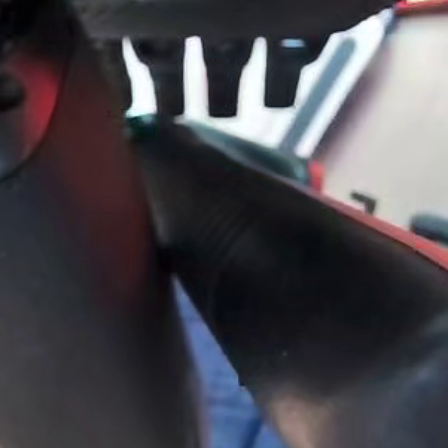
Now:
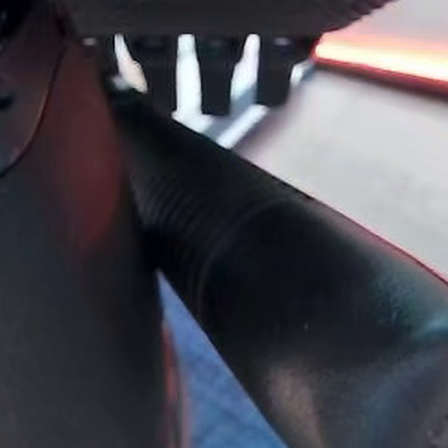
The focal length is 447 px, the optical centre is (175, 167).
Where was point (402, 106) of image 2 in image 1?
out of view
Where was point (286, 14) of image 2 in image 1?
on the gripper
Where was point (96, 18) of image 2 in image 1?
on the gripper
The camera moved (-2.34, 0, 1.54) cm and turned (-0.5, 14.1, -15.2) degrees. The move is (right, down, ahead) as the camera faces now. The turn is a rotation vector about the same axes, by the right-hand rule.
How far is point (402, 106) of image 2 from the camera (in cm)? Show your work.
Match in image 1: out of view, so can't triangulate
Estimated depth ≈ 84.2 cm
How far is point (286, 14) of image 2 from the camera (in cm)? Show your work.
Match in image 1: it moves with the camera, so can't triangulate
Estimated depth ≈ 7.7 cm
